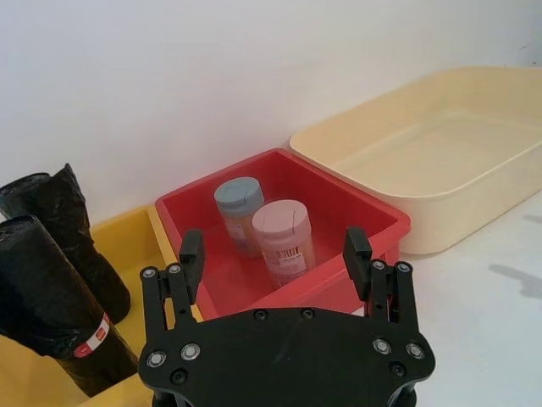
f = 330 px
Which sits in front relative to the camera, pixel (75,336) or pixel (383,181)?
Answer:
Pixel (75,336).
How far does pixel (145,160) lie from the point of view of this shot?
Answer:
16.2 inches.
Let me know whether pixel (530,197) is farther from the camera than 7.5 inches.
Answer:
Yes.
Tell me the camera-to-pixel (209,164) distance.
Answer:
17.9 inches.
